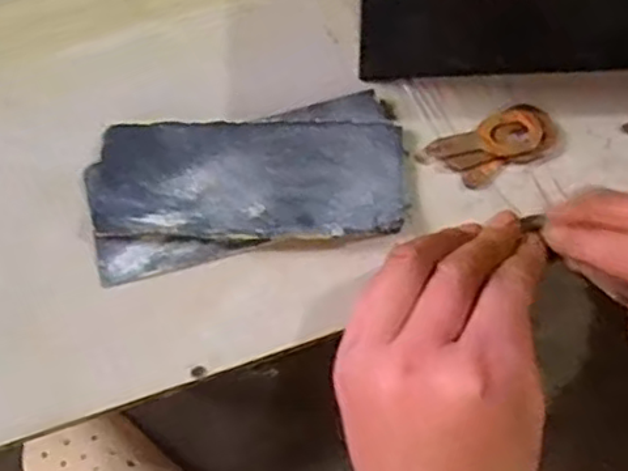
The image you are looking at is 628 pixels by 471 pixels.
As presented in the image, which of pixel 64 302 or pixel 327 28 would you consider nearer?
pixel 64 302

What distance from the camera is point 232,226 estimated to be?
326 millimetres

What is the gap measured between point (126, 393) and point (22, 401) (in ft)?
0.142

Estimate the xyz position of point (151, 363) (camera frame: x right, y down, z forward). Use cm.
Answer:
(-6.8, 5.3, 31.5)

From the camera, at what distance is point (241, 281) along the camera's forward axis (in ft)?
1.072

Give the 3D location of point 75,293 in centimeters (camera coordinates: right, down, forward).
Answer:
(-10.3, 2.5, 32.6)

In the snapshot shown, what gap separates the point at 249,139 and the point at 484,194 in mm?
108

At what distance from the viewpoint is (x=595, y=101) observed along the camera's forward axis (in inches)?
13.79

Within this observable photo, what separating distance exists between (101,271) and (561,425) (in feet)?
1.724

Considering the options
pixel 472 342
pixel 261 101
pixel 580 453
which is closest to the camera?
pixel 472 342

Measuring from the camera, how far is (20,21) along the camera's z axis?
1.217 ft

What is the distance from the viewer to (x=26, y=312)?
0.324 m

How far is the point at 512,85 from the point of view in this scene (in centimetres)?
35.5

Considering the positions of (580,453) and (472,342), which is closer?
(472,342)

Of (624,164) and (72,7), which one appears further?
(72,7)

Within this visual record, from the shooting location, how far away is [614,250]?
0.968 feet

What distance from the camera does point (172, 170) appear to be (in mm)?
339

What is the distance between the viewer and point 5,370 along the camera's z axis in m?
0.315

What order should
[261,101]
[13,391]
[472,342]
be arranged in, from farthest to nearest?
[261,101], [13,391], [472,342]

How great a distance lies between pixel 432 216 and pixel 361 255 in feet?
0.116

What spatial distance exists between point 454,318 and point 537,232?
0.247ft

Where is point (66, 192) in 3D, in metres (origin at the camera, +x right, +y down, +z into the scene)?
(-0.111, -0.019, 0.339)

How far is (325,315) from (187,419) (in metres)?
0.468
